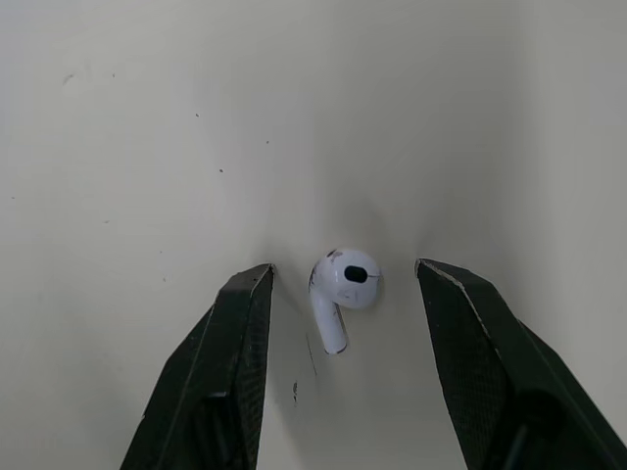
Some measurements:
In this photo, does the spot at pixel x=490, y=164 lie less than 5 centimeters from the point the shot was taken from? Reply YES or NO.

NO.

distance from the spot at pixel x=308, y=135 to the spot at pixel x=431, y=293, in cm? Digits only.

4.8

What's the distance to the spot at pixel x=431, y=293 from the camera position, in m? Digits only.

0.090

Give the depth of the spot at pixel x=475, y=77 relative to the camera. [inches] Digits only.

3.6

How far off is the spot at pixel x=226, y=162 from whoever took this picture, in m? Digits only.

0.096

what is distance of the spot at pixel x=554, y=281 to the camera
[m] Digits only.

0.105

